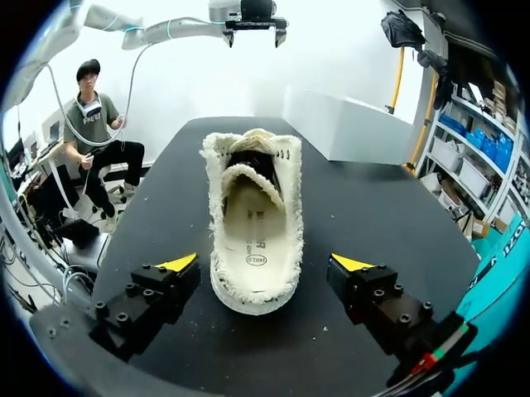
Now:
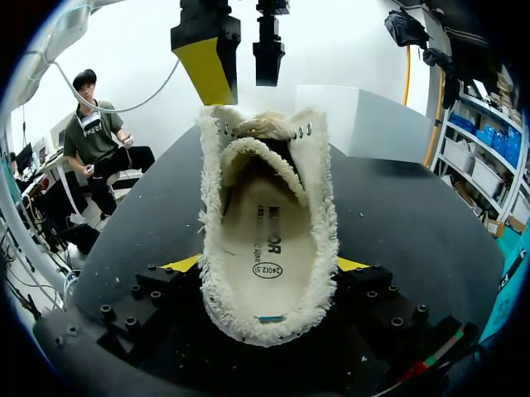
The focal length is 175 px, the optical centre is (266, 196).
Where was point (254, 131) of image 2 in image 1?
[245, 146]
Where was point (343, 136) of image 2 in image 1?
[326, 140]
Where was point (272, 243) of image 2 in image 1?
[259, 240]
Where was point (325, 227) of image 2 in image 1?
[295, 231]
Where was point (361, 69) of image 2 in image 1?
[353, 67]
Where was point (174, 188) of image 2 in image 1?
[174, 191]
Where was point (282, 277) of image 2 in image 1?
[267, 265]
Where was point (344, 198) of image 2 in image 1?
[320, 201]
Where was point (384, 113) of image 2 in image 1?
[366, 121]
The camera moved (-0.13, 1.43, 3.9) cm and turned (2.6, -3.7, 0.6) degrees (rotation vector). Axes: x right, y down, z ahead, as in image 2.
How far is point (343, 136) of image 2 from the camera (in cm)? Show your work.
Match in image 1: (326, 140)
Lens distortion: too large to triangulate
Depth ≈ 32.6 cm
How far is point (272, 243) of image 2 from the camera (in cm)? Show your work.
Match in image 1: (259, 240)
Lens distortion: small
Without the rotation = (259, 240) rotated by (-2.6, 3.7, -0.6) degrees = (271, 249)
Shift in y = 249 - 243 = 6 px, too small to triangulate
Depth ≈ 11.6 cm
